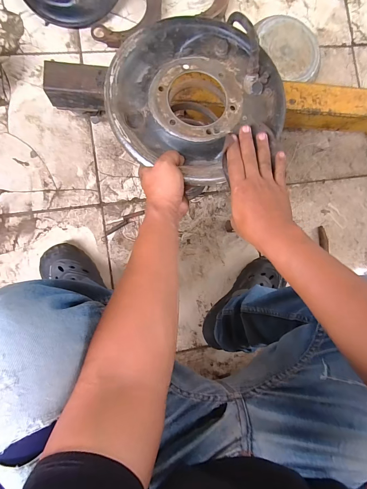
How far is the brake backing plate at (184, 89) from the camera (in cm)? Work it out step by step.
Opposite edges: (104, 99), (285, 99)
True span ≈ 27.6 cm
Apparent span = 285 − 104 = 181 px
Focal length ≈ 260 px
Distance from the camera = focal length × true span / apparent span = 260 × 27.6 / 181 = 39.6 cm
